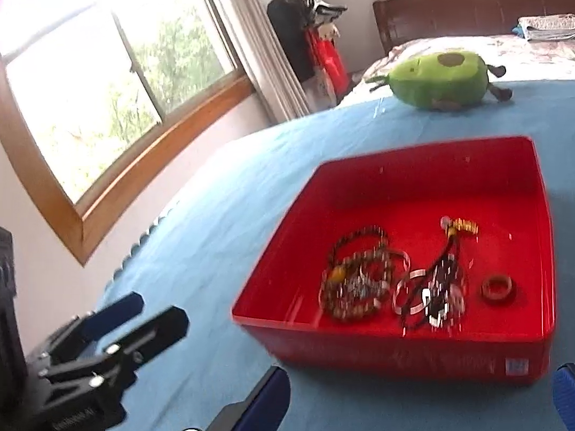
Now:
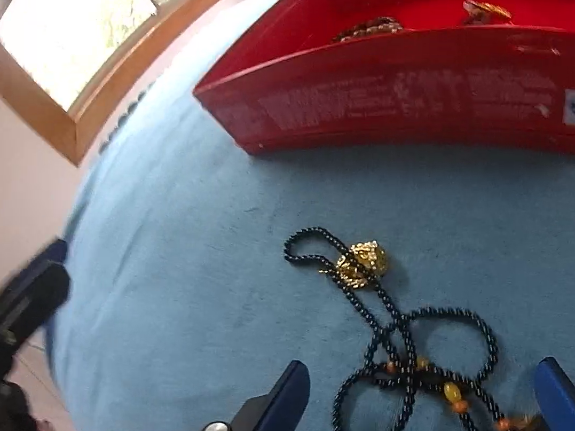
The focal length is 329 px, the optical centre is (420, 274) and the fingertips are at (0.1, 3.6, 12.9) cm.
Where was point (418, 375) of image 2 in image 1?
out of view
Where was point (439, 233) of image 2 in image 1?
out of view
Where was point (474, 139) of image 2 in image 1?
[446, 379]
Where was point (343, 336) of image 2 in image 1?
out of view
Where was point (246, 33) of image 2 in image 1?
[264, 255]
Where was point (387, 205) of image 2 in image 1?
[390, 426]
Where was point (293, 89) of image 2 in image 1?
[318, 342]
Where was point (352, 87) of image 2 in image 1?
[362, 350]
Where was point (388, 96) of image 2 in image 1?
[388, 358]
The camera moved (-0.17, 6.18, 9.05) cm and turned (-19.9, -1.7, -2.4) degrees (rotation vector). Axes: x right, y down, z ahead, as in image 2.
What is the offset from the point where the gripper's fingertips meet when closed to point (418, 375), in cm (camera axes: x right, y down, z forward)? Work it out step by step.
In image 1: out of view, so can't triangulate
Estimated depth ≈ 12.2 cm
Right of the camera ≈ -0.1 cm
Down from the camera ≈ 3.9 cm
Offset = (right, down, depth) − fingertips = (-0.1, 3.9, 12.2) − (0.1, 3.6, 12.9) = (-0.2, 0.3, -0.7) cm
If I closed now, would that point be between the fingertips? yes
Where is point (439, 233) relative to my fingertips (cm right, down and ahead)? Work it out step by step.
In image 1: out of view, so can't triangulate
Estimated depth ≈ 14.6 cm
Right of the camera = (x − centre x) × depth / focal length = (439 − 420) × 14.6 / 329 = 0.8 cm
Down from the camera = (y − centre y) × depth / focal length = (233 − 274) × 14.6 / 329 = -1.8 cm
Offset = (right, down, depth) − fingertips = (0.8, -1.8, 14.6) − (0.1, 3.6, 12.9) = (0.7, -5.4, 1.7) cm
If I closed now, would that point be between the fingertips? no
